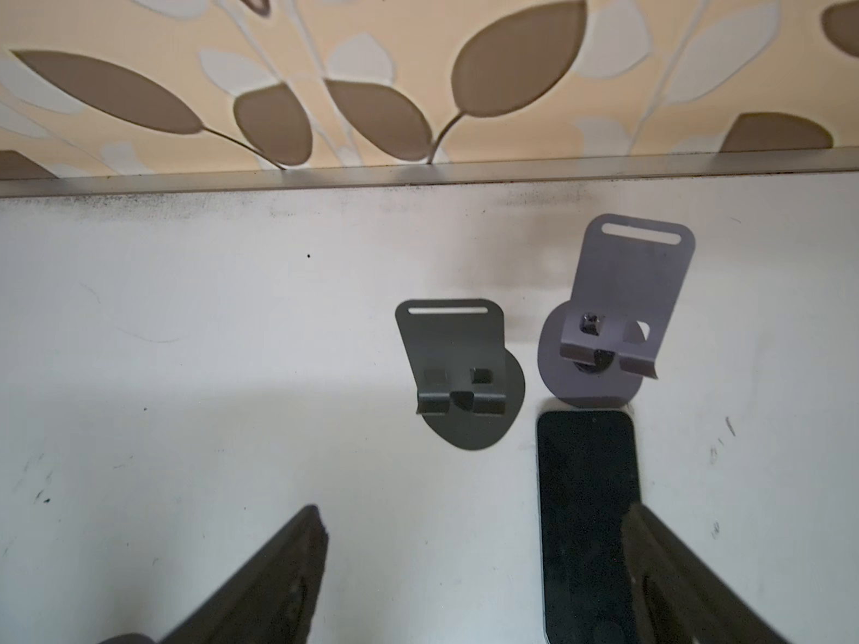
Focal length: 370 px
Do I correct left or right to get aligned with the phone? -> It's right for the phone.
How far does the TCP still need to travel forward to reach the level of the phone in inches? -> Approximately 5.5 inches.
